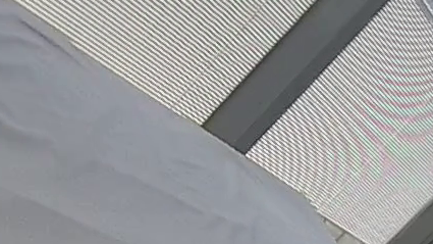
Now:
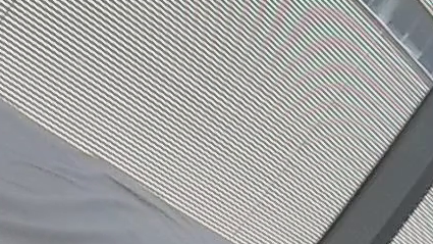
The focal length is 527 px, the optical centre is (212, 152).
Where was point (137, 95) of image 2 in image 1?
out of view
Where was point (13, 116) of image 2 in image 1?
out of view
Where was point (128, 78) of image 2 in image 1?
out of view
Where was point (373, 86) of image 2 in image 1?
out of view
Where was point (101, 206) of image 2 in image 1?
out of view
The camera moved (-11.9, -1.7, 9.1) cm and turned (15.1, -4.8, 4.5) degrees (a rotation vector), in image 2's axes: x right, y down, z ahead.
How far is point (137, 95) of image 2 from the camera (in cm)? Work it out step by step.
Same point in image 1: out of view, so can't triangulate
Estimated depth ≈ 116.4 cm
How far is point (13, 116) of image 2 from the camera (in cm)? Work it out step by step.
Same point in image 1: out of view, so can't triangulate
Estimated depth ≈ 90.5 cm
